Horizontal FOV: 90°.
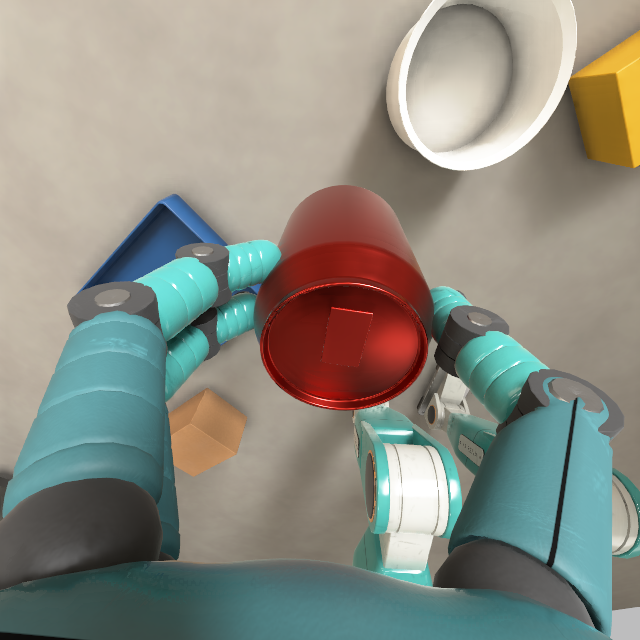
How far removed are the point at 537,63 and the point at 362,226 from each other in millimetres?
478

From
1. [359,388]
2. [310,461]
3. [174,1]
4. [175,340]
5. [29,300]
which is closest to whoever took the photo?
[175,340]

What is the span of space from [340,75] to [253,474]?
1.105 m

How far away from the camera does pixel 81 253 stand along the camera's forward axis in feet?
2.179

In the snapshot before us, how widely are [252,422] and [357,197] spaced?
888mm

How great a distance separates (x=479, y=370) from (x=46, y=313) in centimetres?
95.5

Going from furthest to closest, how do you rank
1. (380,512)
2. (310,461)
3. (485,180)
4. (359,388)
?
1. (310,461)
2. (485,180)
3. (380,512)
4. (359,388)

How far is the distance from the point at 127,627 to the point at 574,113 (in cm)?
70.7

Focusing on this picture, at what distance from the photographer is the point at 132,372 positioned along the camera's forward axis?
0.186 feet

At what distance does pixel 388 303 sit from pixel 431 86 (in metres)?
0.532

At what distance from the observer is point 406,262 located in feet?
0.353

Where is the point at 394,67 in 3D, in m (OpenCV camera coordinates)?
(0.101, -0.343, 0.437)

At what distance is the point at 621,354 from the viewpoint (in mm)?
738

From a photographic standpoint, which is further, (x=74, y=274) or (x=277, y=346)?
(x=74, y=274)

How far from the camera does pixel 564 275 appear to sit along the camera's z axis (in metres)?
0.639

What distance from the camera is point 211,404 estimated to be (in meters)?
0.844

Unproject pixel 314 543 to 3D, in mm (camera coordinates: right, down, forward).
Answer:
(-23, 941, 1352)

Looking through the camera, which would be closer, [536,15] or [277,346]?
[277,346]

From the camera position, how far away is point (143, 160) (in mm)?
560

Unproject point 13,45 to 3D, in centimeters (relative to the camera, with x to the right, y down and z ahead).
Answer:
(-45.9, -41.1, 48.1)

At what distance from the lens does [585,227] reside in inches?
23.06

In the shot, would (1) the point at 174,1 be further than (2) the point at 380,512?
Yes

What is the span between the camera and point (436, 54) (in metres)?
0.460
